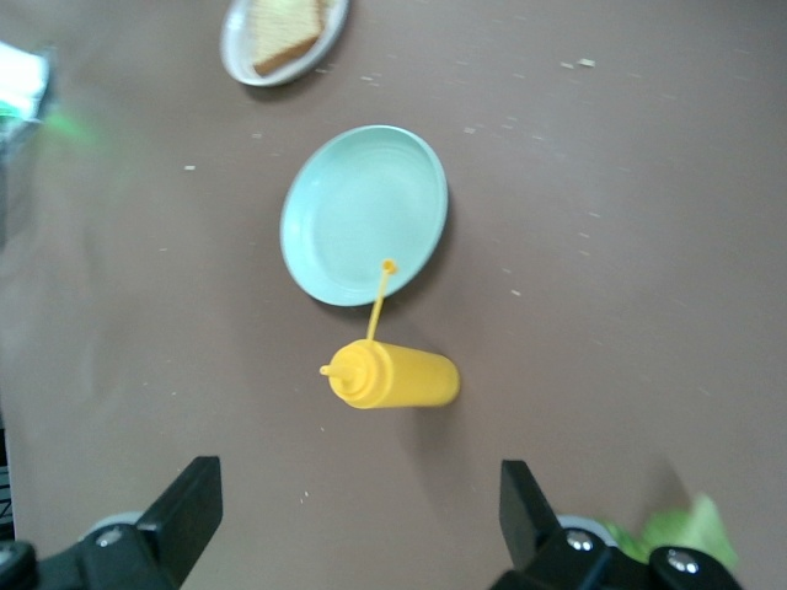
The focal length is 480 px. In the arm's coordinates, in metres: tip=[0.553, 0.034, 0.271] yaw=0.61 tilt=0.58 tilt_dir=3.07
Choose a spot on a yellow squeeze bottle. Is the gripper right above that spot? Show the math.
Yellow squeeze bottle: pixel (373, 374)
Spot straight below the gripper: (529, 432)
Offset right in the image ≈ -0.067 m
Offset up in the image ≈ 0.043 m
Image right, in the arm's axes = (cos(yaw), sin(yaw)) = (cos(0.61), sin(0.61)) = (0.820, 0.573)
Image up, in the arm's axes = (-sin(yaw), cos(yaw)) = (-0.573, 0.820)
Move = offset right · image right + offset up · image up = -0.067 · (0.820, 0.573) + 0.043 · (-0.573, 0.820) = (-0.080, -0.003) m
Goal = tip + move = (0.553, 0.034) + (-0.080, -0.003) = (0.473, 0.031) m
Distance to move = √((-0.080)² + (-0.003)²) = 0.080 m
Lined up (within 0.02 m)? 0.080 ≥ 0.02, so no
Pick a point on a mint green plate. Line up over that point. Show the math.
Mint green plate: pixel (367, 199)
Spot straight below the gripper: (529, 432)
Offset right in the image ≈ -0.156 m
Offset up in the image ≈ 0.246 m
Image right, in the arm's axes = (cos(yaw), sin(yaw)) = (cos(0.61), sin(0.61)) = (0.820, 0.573)
Image up, in the arm's axes = (-sin(yaw), cos(yaw)) = (-0.573, 0.820)
Move = offset right · image right + offset up · image up = -0.156 · (0.820, 0.573) + 0.246 · (-0.573, 0.820) = (-0.269, 0.112) m
Goal = tip + move = (0.553, 0.034) + (-0.269, 0.112) = (0.284, 0.146) m
Distance to move = √((-0.269)² + 0.112²) = 0.291 m
Lined up already (within 0.02 m)? 0.291 ≥ 0.02, so no
